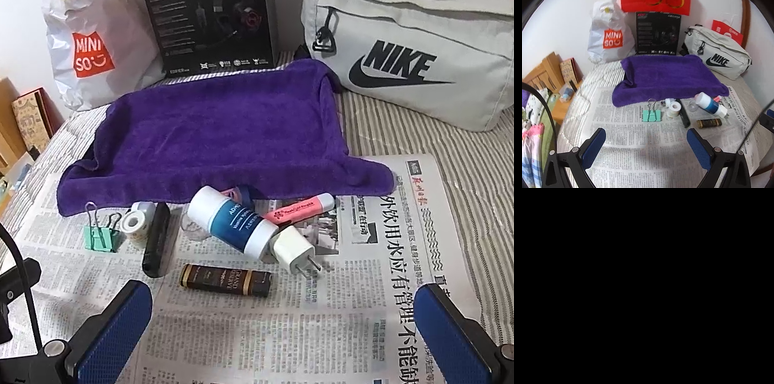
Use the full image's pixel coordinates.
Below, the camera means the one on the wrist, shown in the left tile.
**Question:** How long is the white charger plug at <295, 249> from one end to the other?
[A] 1.9 inches [B] 1.0 inches [C] 0.5 inches [D] 0.3 inches
**Answer:** A

**Question:** teleop here, will the white charger plug at <295, 249> fit between the pads at 2 inches open?
[A] No [B] Yes
**Answer:** B

**Question:** Can you see whether the pink highlighter at <300, 213> or the white charger plug at <295, 249> is farther from the camera?
[A] the white charger plug [B] the pink highlighter
**Answer:** B

